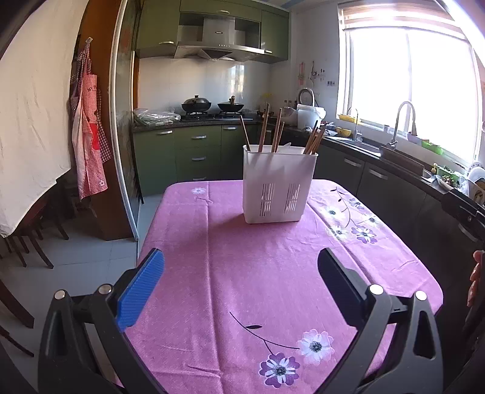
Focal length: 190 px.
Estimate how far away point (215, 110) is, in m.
2.098
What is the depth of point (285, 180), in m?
0.353
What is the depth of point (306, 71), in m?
1.665
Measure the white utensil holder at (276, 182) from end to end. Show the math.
Actual size ≈ 16.3 cm
Edge pixels: (280, 146), (280, 221)
Size in the image = 221 - 146 = 75 px
